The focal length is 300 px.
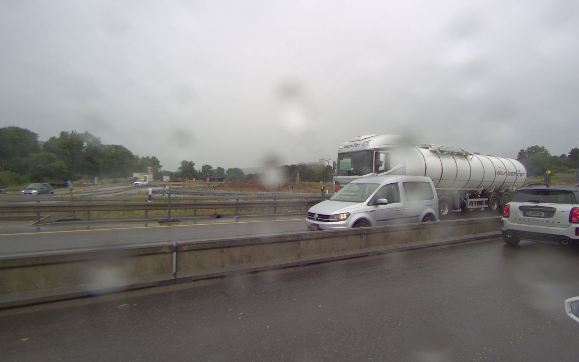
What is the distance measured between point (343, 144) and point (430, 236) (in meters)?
6.73

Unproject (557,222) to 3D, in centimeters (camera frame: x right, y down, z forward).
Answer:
(564, 80, 629)

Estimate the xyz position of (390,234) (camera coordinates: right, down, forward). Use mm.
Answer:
(2279, 1145, 6860)

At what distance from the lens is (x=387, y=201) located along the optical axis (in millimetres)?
7964

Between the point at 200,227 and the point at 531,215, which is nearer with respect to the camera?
the point at 531,215

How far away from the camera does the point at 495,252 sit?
7.06m

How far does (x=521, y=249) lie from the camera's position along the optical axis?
6.96 metres

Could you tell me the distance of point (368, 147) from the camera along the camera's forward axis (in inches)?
490

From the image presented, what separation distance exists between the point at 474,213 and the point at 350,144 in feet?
21.6

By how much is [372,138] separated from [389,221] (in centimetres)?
539

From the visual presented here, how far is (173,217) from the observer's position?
11825 millimetres

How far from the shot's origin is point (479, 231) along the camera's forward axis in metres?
8.42

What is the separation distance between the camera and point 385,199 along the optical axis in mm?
7944

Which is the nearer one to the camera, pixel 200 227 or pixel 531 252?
pixel 531 252

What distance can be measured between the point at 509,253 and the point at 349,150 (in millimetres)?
7505

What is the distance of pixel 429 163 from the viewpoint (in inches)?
555

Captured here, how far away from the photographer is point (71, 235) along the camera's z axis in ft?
36.1

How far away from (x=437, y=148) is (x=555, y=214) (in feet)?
28.8

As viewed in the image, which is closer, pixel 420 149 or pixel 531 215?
pixel 531 215

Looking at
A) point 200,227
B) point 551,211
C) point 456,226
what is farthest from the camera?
point 200,227

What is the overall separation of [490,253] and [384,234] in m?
2.72

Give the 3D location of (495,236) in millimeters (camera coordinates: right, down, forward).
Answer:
(5009, 1267, 7294)

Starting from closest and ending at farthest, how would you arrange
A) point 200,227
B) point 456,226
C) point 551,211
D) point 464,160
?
1. point 551,211
2. point 456,226
3. point 200,227
4. point 464,160
